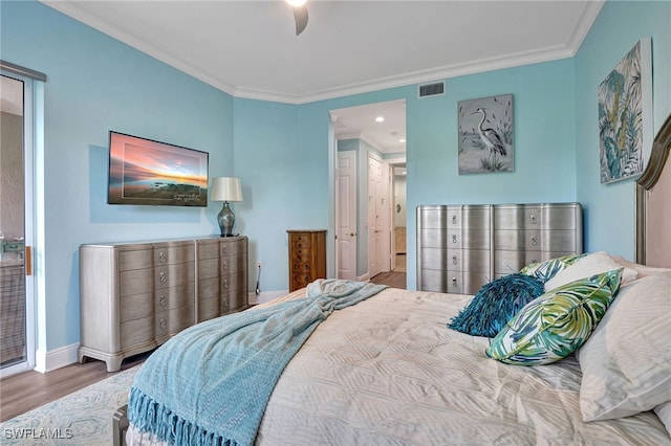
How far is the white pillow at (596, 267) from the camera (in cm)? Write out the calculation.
Edges: (545, 283), (637, 274)
True span ≈ 39.3 cm
Span in pixels = √((637 − 545)² + (283 − 274)²) = 92 px
Focal length ≈ 330 px
Depth = focal length × true span / span in pixels = 330 × 39.3 / 92 = 141.0 cm
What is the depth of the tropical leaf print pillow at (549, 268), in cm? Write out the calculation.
Edges: (519, 271), (586, 255)
True span ≈ 34.4 cm
Span in pixels = √((586 − 519)² + (271 − 255)²) = 69 px
Depth = focal length × true span / span in pixels = 330 × 34.4 / 69 = 164.5 cm
